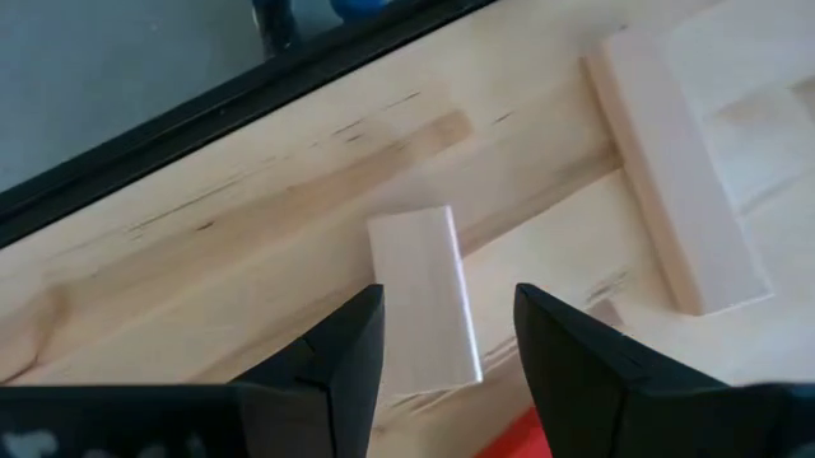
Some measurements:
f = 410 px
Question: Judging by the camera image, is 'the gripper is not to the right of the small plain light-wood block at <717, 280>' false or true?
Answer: true

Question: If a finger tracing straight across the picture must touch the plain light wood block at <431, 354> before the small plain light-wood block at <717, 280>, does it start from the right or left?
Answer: left

